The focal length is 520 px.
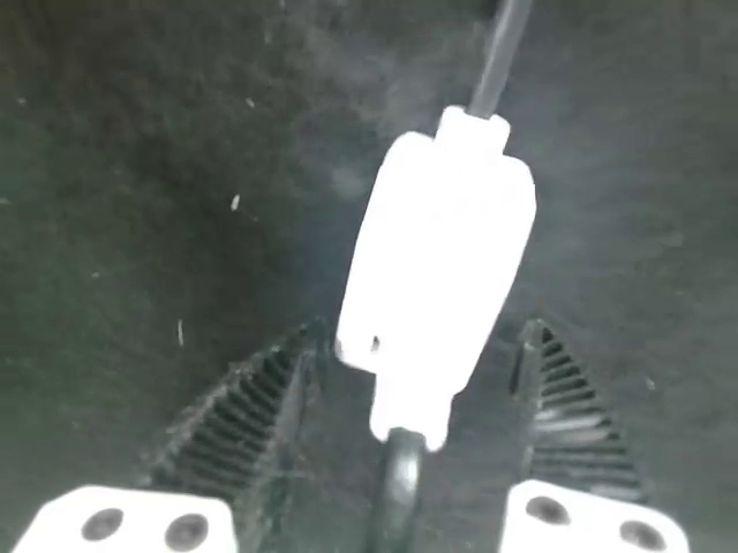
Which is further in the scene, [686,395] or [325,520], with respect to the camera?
[325,520]

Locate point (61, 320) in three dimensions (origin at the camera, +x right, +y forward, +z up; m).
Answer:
(-0.078, 0.137, -0.013)

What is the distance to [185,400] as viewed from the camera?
5.86 inches

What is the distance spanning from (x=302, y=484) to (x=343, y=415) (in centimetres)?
3.4

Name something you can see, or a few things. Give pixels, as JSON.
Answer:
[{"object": "white plug", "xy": [444, 277]}]

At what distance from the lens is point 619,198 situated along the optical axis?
0.111 metres

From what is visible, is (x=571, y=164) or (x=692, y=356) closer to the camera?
(x=571, y=164)

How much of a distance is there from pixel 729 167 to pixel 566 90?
0.125 feet

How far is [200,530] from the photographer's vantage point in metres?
0.076

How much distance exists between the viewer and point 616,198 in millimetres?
111

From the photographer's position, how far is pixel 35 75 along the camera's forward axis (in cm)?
10.5

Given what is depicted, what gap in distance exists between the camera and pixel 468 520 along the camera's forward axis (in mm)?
168

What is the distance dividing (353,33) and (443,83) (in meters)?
0.019

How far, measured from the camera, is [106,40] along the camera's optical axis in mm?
101

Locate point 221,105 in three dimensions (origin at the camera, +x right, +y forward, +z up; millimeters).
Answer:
(-28, 106, 33)

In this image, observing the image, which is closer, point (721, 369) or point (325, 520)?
point (721, 369)

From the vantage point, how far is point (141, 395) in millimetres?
149
